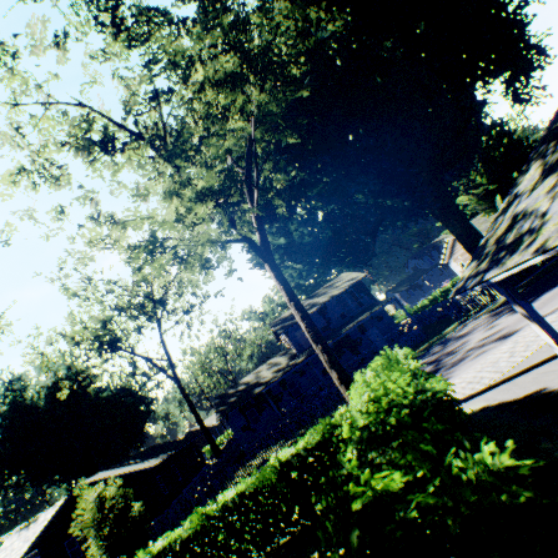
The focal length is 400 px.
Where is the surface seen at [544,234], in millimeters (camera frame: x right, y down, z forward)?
(3801, -684, 6293)

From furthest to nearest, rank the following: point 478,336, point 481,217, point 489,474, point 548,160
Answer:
point 481,217, point 478,336, point 548,160, point 489,474

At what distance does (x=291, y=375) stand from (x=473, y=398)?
2845cm

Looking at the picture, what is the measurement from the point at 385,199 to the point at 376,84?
337 inches

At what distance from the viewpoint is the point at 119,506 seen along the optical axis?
16.9 meters

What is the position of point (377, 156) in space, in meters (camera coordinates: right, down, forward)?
(7.37, -9.48, 31.25)

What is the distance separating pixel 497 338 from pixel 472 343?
2.73m

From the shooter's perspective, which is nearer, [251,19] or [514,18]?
[251,19]

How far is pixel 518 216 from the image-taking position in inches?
314

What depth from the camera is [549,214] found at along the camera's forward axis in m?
6.58

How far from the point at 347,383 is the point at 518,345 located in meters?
6.94

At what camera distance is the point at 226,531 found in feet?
43.6

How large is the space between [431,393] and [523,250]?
282cm

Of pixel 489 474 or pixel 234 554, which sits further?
pixel 234 554

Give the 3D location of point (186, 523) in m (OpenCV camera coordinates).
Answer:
(-3.25, 8.32, 13.92)

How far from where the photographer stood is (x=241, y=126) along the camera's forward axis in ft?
70.2

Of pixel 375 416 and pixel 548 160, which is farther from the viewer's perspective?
pixel 548 160

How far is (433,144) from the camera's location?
3448 cm

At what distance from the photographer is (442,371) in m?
22.1

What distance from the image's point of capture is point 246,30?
15.8 meters

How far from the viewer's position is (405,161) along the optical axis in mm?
30878

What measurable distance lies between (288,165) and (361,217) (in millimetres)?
7895

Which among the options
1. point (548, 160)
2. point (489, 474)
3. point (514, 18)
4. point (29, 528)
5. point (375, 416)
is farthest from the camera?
point (29, 528)
